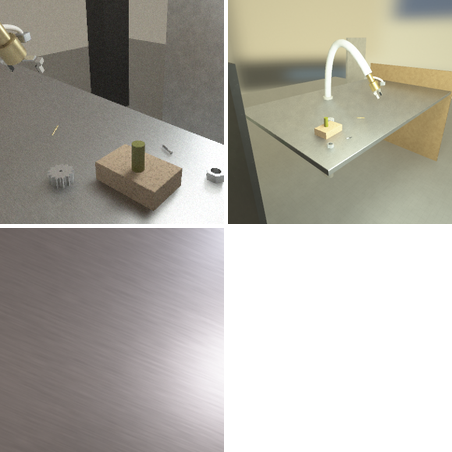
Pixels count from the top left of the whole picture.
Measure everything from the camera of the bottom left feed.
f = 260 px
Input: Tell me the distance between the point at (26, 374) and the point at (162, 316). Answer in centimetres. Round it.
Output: My estimate is 12 centimetres.
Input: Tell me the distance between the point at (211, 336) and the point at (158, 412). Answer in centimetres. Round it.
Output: My estimate is 8 centimetres.
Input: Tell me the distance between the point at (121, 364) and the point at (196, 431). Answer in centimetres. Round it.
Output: My estimate is 8 centimetres.
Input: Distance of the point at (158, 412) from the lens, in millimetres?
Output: Approximately 201 millimetres.
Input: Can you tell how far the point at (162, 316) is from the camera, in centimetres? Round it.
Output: About 22 centimetres.
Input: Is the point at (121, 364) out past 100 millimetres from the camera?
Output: Yes
